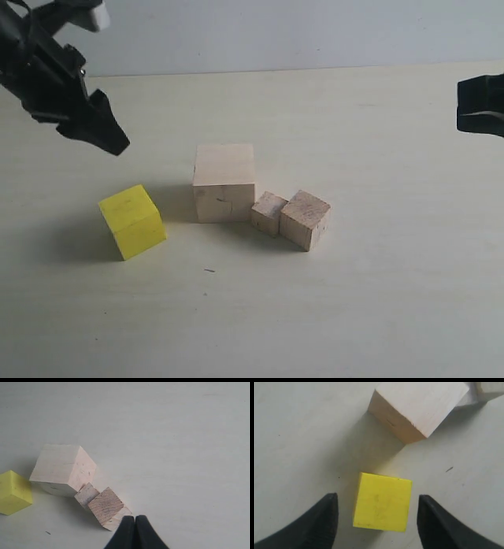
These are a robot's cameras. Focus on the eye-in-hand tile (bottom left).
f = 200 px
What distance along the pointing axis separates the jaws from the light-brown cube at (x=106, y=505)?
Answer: That'd be 0.202 m.
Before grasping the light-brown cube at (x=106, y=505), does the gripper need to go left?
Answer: Yes
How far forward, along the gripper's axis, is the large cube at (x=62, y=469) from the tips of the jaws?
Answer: Roughly 0.242 m ahead of the tips.
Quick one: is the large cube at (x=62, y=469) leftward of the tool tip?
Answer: Yes
